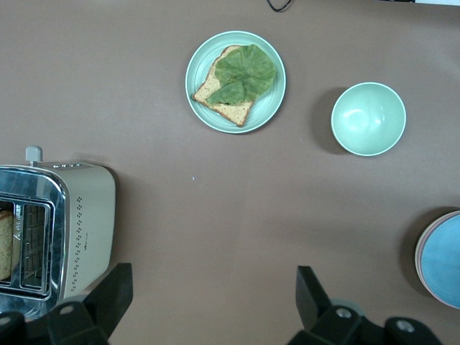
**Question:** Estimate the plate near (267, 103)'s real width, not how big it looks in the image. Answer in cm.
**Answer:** Around 19.9 cm across.

